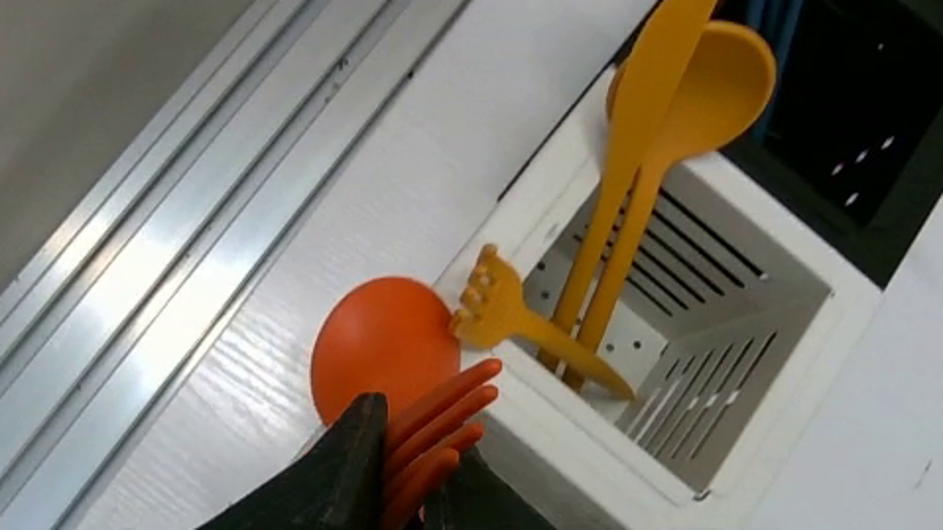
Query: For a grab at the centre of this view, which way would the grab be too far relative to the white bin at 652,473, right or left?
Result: left
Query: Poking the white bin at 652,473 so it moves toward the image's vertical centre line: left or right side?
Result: right
